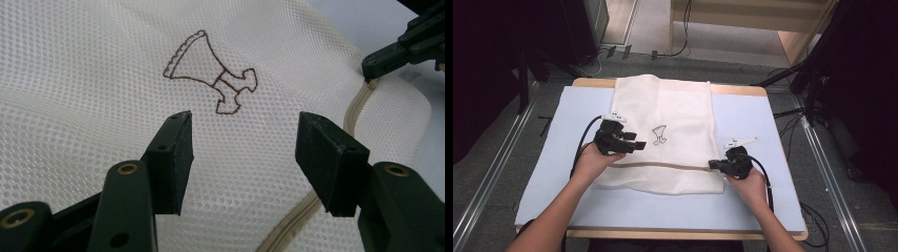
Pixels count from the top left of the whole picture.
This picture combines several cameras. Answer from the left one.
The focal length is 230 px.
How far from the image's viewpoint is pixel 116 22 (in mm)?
201

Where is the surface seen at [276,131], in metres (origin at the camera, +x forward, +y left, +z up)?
(0.183, -0.043, -0.004)

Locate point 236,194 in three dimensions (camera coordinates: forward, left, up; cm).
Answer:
(15.0, -0.9, -4.4)

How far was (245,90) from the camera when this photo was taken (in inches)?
7.53

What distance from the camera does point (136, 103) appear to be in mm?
181

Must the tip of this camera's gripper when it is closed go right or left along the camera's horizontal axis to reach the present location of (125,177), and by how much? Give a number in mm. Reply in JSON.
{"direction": "left", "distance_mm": 38}

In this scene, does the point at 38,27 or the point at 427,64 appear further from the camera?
the point at 427,64

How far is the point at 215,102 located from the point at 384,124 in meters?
0.18

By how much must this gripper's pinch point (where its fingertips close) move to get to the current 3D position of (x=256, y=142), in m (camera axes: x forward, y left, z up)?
(0.065, -0.017, -0.005)

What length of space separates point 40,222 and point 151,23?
195 millimetres

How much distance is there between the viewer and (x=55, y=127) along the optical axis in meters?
0.14

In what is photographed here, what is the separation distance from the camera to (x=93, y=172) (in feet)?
0.42

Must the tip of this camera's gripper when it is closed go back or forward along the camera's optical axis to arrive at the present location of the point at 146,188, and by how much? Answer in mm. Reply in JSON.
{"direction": "back", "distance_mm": 50}

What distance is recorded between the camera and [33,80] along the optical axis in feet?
0.54

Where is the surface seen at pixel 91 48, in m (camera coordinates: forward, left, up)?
(0.184, 0.106, 0.064)

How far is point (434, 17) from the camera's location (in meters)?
0.23

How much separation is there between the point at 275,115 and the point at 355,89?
12.9cm

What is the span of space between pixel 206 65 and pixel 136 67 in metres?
0.06

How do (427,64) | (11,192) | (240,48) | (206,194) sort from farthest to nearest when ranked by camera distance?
1. (427,64)
2. (240,48)
3. (206,194)
4. (11,192)

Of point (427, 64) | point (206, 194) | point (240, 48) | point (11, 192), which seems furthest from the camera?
point (427, 64)

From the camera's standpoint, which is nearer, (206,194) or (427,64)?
(206,194)

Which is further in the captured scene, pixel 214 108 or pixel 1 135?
pixel 214 108

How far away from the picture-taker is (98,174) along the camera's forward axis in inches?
5.07

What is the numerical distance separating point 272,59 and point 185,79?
4.20 inches

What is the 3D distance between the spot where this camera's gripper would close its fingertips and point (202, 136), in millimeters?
69

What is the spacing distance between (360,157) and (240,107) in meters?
0.12

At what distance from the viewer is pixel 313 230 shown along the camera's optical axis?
15.1cm
